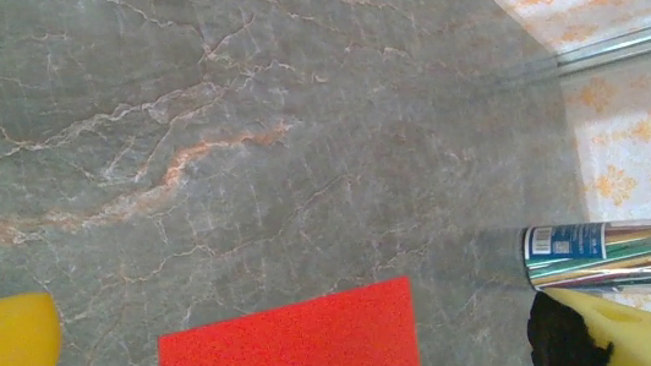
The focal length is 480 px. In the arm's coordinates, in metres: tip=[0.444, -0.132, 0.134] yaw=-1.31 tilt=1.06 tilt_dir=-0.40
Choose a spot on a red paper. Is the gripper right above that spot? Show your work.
Red paper: at (332, 361)
Going straight down, the gripper lands at: (50, 304)
Error right in the image ≈ 0.155 m
Error up in the image ≈ -0.034 m
Image right, in the arm's axes = (cos(yaw), sin(yaw)) = (cos(-1.31), sin(-1.31)) = (0.258, -0.966)
Image up, in the arm's axes = (-sin(yaw), cos(yaw)) = (0.966, 0.258)
Move = error right × image right + error up × image up = 0.155 × (0.258, -0.966) + (-0.034) × (0.966, 0.258) = (0.007, -0.159) m
New position = tip + move = (0.444, -0.132) + (0.007, -0.159) = (0.451, -0.291) m
Length of the move = √(0.007² + (-0.159)²) = 0.159 m
Lined up (within 0.02 m)? 0.159 ≥ 0.02, so no
